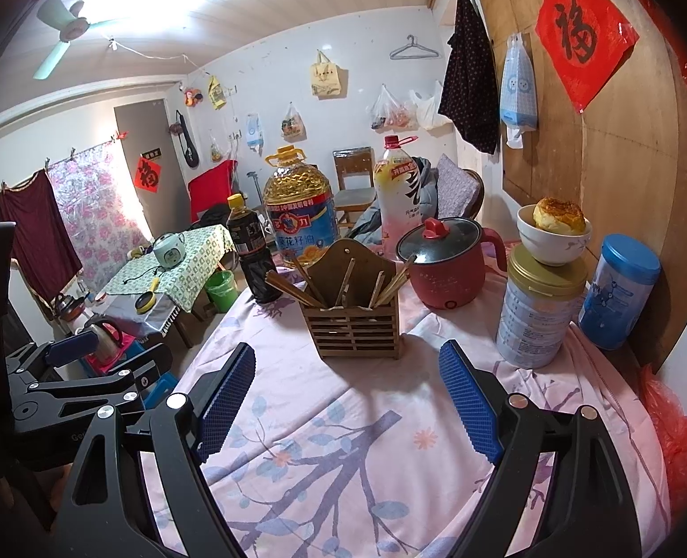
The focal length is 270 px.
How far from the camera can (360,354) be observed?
0.46 metres

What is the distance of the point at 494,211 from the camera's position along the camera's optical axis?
1260 mm

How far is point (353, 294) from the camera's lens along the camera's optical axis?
1.388 ft

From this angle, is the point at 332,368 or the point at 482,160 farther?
the point at 482,160

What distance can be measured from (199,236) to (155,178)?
4.159 feet

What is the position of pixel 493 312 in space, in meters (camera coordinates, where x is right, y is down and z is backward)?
(0.290, 0.066, -0.470)

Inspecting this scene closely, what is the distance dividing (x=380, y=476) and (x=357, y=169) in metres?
2.52

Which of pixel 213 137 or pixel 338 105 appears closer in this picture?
pixel 338 105

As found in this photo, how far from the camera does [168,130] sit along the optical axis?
2.35 metres

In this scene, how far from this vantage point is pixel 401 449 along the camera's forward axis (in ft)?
1.02

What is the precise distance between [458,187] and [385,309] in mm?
831

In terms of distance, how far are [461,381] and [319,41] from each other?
9.154ft

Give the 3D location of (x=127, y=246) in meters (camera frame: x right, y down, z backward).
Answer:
(-2.009, -0.284, -1.941)

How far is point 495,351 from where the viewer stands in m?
0.41

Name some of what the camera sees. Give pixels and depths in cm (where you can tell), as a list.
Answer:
- wooden holder (353, 328): 42.5 cm
- chopsticks (393, 283)

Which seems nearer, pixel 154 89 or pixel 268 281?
pixel 268 281

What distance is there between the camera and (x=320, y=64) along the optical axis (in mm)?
1828

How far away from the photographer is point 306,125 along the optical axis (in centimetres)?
229.7
